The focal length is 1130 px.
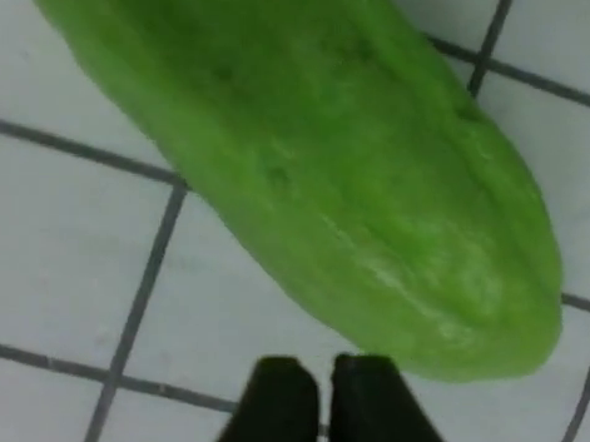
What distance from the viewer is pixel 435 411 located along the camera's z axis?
0.228 meters

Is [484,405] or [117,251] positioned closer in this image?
[117,251]

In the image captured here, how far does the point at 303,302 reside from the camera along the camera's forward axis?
0.615ft

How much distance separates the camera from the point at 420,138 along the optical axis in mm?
169

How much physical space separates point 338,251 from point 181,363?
53 millimetres

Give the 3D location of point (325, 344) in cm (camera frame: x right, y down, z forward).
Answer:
(0.6, 2.4, 21.7)

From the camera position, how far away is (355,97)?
0.165 meters

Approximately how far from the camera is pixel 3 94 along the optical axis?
190mm

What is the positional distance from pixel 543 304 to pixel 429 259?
2.5cm

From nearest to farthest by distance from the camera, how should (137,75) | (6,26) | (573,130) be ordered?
(137,75), (6,26), (573,130)

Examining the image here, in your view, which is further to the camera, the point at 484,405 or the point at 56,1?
the point at 484,405

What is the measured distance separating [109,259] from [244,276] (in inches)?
0.99

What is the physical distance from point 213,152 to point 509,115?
2.86 inches

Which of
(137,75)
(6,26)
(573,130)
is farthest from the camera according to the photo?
(573,130)

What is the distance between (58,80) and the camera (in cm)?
19.2

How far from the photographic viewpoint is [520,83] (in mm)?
215

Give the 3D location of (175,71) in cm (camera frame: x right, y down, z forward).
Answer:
(-1.7, -2.1, 16.2)

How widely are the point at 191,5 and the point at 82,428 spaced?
87 millimetres

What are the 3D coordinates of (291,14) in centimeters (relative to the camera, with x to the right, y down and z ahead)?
(-0.1, -3.0, 16.3)

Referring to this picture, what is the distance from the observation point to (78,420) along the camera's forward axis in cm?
20.8

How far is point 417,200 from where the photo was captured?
16.7 centimetres

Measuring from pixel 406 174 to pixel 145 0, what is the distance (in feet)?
0.149
